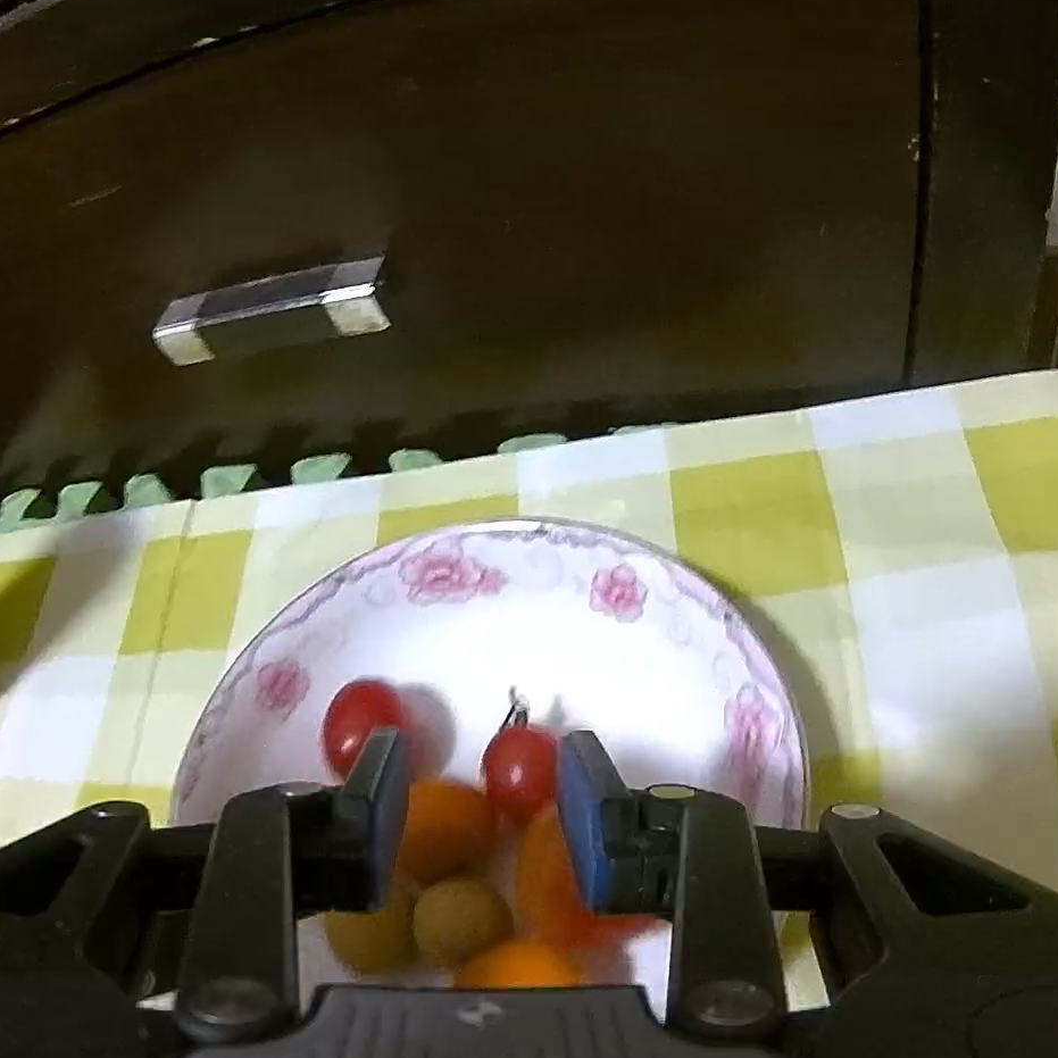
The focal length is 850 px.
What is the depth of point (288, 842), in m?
0.083
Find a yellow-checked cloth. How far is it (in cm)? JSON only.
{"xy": [992, 592], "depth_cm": 23.5}
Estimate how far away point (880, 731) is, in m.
0.226
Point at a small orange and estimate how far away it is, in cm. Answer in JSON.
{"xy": [518, 961], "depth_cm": 18.4}
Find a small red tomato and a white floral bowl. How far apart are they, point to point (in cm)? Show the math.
Small red tomato: pixel (367, 706), depth: about 24.9 cm
White floral bowl: pixel (614, 639), depth: about 25.6 cm
Difference in the image plane: about 7.7 cm
Depth difference = 25.6 - 24.9 = 0.7 cm
Straight-line distance = sqrt(difference in the image plane^2 + depth difference^2) = sqrt(7.7^2 + 0.7^2) = 7.7 cm
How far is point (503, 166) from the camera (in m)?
0.244
